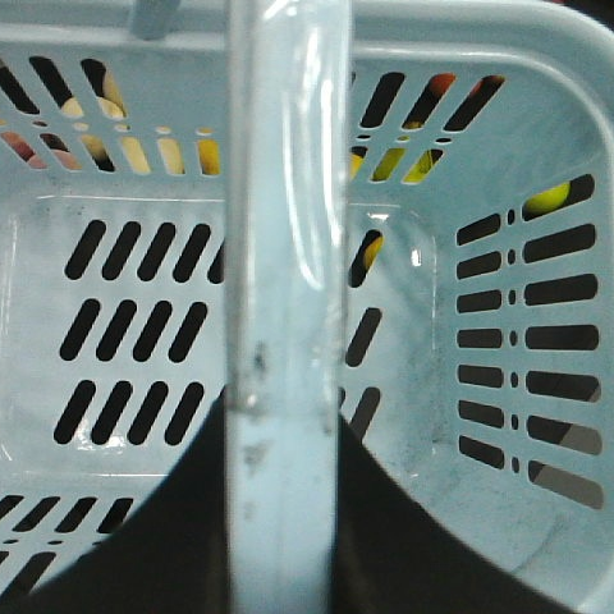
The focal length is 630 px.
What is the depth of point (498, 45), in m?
0.199
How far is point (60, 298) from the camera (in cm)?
32.3
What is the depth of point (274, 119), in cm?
7.9
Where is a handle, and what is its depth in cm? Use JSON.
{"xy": [280, 192], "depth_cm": 7.9}
